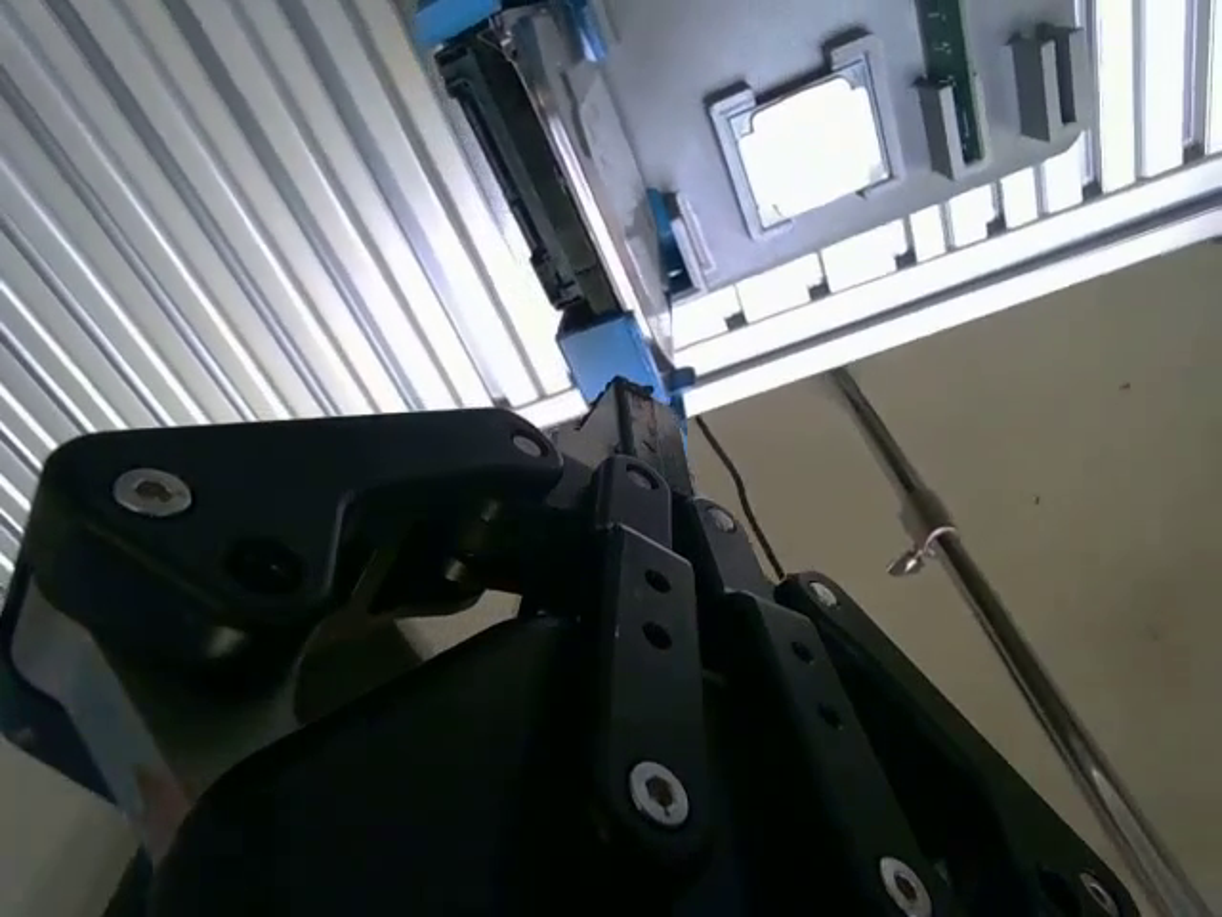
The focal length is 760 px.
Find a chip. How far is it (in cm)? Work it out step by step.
Location: (814, 144)
Edge pixels: (730, 170), (877, 115)
Size in the image = sqrt((877 - 730)^2 + (170 - 115)^2) = 157 px
True size ≈ 5.8 cm
Depth = focal length * true size / size in the image = 760 * 5.8 / 157 = 28.1 cm
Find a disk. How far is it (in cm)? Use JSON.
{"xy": [545, 180], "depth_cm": 17.1}
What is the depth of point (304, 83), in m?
0.301
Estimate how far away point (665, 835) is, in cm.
6.2
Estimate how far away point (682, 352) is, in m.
0.362
